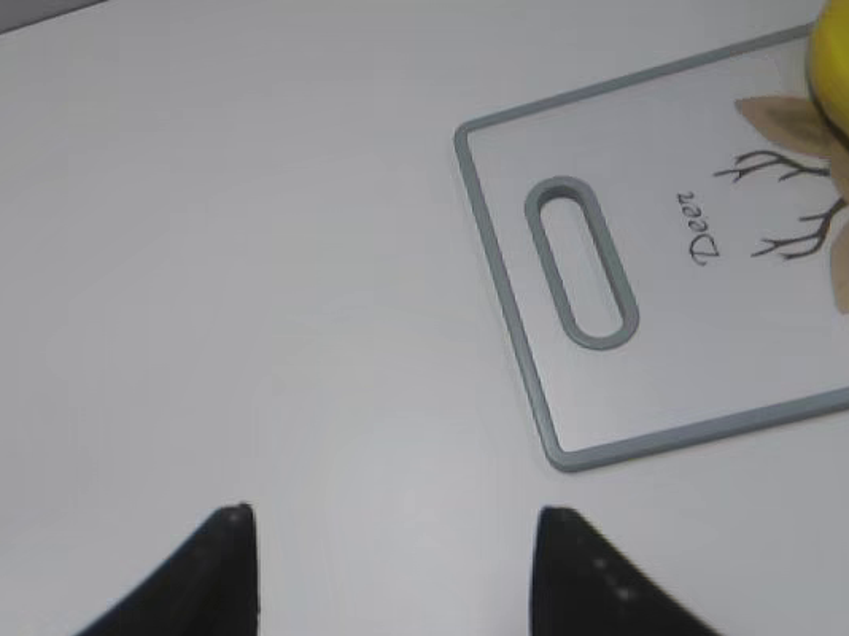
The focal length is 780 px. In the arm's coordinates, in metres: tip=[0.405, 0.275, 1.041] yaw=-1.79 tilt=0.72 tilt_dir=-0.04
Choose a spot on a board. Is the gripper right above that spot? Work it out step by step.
Board: pixel (692, 399)
Going straight down, the gripper lands at: (473, 618)
Gap right in the picture ≈ 0.113 m
Gap up in the picture ≈ 0.104 m
Picture right, in the arm's axes = (cos(yaw), sin(yaw)) = (cos(-1.79), sin(-1.79)) = (-0.217, -0.976)
Picture up, in the arm's axes = (-sin(yaw), cos(yaw)) = (0.976, -0.217)
Move = gap right × picture right + gap up × picture up = 0.113 × (-0.217, -0.976) + 0.104 × (0.976, -0.217) = (0.077, -0.133) m
Goal = tip + move = (0.405, 0.275) + (0.077, -0.133) = (0.482, 0.142) m
Length of the move = √(0.077² + (-0.133)²) = 0.154 m
Lined up (within 0.02 m)? 0.154 ≥ 0.02, so no
